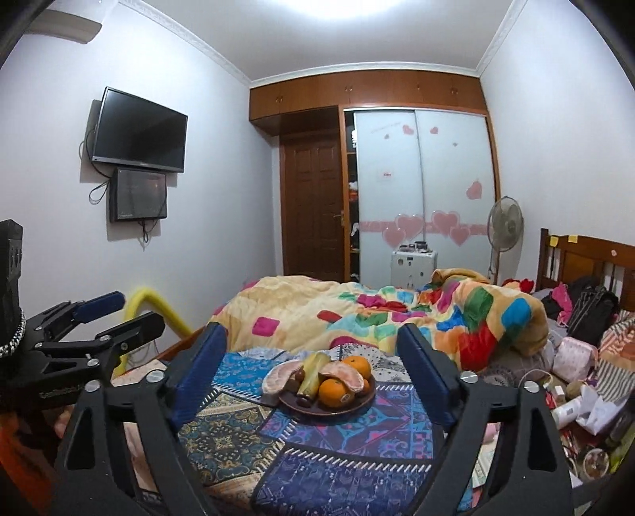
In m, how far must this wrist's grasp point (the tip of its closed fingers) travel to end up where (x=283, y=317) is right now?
0.772

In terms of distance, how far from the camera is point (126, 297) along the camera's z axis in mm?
1103

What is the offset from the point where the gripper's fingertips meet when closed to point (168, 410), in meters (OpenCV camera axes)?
(-0.053, 0.018, -0.062)

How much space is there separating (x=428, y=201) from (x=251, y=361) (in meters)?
2.062

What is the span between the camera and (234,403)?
15.58 inches

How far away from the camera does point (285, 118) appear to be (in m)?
2.340

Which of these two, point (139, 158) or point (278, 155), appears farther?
point (278, 155)

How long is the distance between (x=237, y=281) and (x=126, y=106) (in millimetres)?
1804

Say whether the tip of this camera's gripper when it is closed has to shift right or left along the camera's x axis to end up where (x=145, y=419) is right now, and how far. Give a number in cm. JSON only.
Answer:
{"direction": "left", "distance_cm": 5.6}

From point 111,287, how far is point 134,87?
1.215 meters

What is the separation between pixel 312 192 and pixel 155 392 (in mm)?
3000

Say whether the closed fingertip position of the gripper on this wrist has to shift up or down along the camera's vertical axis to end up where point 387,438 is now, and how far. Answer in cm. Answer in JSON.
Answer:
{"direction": "down", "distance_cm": 23.2}

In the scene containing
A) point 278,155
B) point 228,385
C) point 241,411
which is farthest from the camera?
point 278,155

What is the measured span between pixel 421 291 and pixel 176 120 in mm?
1863

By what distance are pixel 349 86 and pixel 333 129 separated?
2.428ft

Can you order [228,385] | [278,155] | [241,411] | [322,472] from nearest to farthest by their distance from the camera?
[322,472], [241,411], [228,385], [278,155]

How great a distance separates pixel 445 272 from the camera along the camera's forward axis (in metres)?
1.128

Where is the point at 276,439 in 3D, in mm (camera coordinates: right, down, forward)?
(-51, 271, 306)

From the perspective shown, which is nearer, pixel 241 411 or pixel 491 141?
pixel 241 411

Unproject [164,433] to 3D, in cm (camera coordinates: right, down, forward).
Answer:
(-4.5, 5.3, 5.3)

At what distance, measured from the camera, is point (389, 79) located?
185.1 cm

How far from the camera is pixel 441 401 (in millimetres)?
73

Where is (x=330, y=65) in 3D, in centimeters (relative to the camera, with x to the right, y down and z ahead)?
(21.1, -207.5, 195.2)

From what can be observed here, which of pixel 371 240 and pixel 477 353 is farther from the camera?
pixel 371 240

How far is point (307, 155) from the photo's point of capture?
2868 millimetres

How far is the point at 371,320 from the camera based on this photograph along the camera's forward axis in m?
0.876

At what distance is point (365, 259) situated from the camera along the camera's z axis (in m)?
2.276
